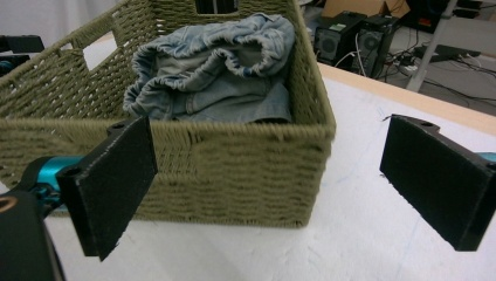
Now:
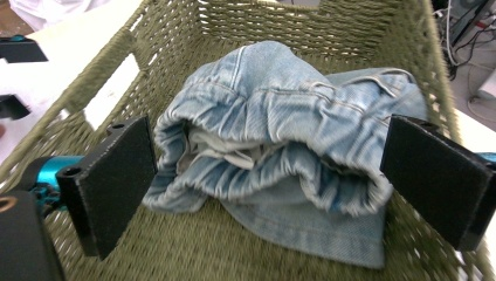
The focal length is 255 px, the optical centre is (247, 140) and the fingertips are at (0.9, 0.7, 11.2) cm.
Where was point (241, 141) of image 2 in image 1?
[189, 55]
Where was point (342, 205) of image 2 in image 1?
[249, 68]
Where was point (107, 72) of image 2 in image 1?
[97, 33]
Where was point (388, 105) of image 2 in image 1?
[272, 27]
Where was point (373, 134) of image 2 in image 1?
[262, 33]
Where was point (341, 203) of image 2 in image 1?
[249, 68]
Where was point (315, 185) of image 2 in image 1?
[233, 61]
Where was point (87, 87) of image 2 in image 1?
[85, 35]
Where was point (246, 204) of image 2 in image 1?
[198, 110]
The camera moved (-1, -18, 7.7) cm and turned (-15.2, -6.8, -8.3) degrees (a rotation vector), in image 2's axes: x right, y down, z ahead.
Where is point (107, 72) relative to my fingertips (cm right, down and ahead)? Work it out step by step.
Same point in image 1: (97, 33)
Lens distortion: small
Corrected for the turn = (97, 33) rotated by (15.2, 6.8, 8.3) degrees = (137, -71)
Shift in y = -71 - 72 = -143 px
Pixels from centre = -71 - 140 = -211 px
Depth = (focal length * move down - pixels from centre * move ahead) / shift = (255 * (-18) - (-211) * 7.7) / (-143) = (-4590 - (-1624.7)) / (-143) = -2965.3 / (-143) = 20.7 cm
Right of the camera: about -11.5 cm
Down from the camera: about -5.6 cm
Offset = (right, down, depth) - fingertips = (-11.5, -5.6, 20.7) - (0.9, 0.7, 11.2) = (-12.4, -6.3, 9.5) cm
Would closing now pinch that exact spot? no
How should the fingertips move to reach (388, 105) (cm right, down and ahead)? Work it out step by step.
Same point in image 1: (272, 27)
Lens distortion: small
Corrected for the turn = (272, 27) rotated by (15.2, 6.8, 8.3) degrees = (336, -63)
Shift in y = -63 - 105 = -168 px
Pixels from centre = -63 - 140 = -203 px
Depth = (focal length * move down - pixels from centre * move ahead) / shift = (255 * (-18) - (-203) * 7.7) / (-168) = (-4590 - (-1563.1)) / (-168) = -3026.9 / (-168) = 18.0 cm
Right of the camera = (x - centre x) * depth / focal length = (388 - 247) * 18.0 / 255 = 10.0 cm
Down from the camera = (y - centre y) * depth / focal length = (105 - 140) * 18.0 / 255 = -2.5 cm
Offset = (right, down, depth) - fingertips = (10.0, -2.5, 18.0) - (0.9, 0.7, 11.2) = (9.1, -3.2, 6.8) cm
Would closing now pinch that exact spot? no
